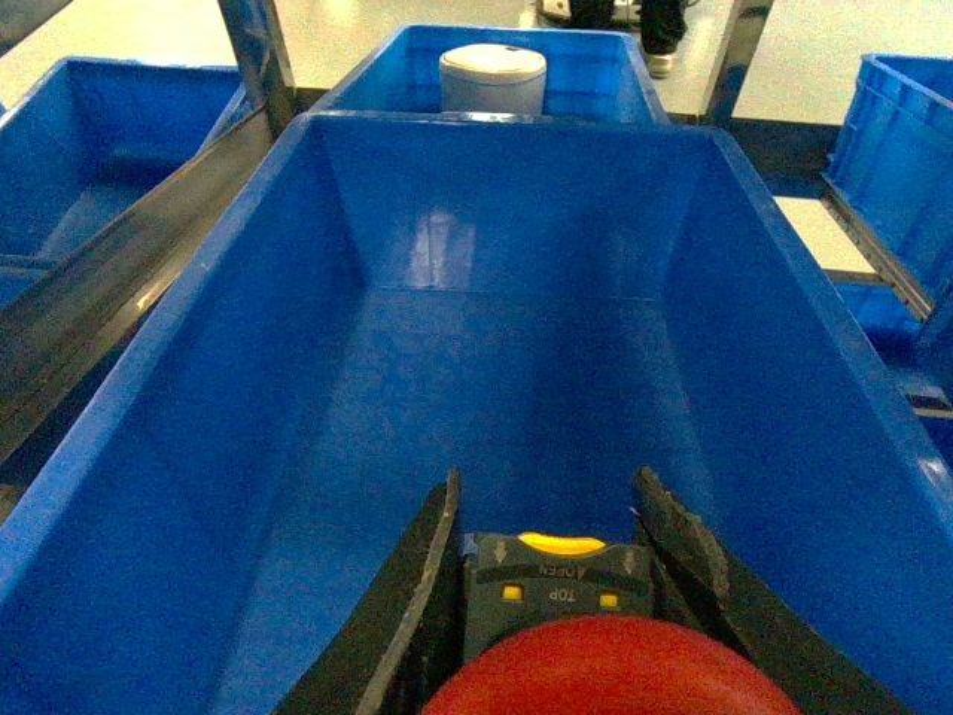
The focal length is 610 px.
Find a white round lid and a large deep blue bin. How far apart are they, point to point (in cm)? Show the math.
White round lid: pixel (478, 63), depth ≈ 79.4 cm
Large deep blue bin: pixel (395, 316), depth ≈ 57.5 cm
Gap in the image plane ≈ 36.2 cm
Depth gap = 79.4 − 57.5 = 21.9 cm
Total distance = √(gap in the image plane² + depth gap²) = √(36.2² + 21.9²) = 42.3 cm
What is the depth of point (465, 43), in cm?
85.7
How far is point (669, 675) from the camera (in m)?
0.07
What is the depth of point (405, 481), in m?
0.44
